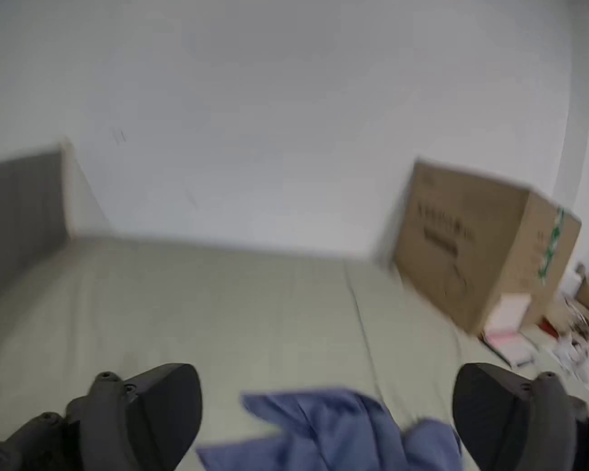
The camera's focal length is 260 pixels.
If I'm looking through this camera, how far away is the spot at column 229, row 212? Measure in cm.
It's 101.1 centimeters away.
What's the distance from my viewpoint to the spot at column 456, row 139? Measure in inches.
41.0 inches, roughly.
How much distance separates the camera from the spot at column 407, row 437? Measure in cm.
Roughly 32.6 centimeters from the viewpoint.
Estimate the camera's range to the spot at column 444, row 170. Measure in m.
Estimated at 0.885 meters.
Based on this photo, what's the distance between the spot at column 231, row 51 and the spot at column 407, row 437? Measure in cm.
approx 123.0 centimeters
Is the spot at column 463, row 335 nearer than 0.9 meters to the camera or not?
yes
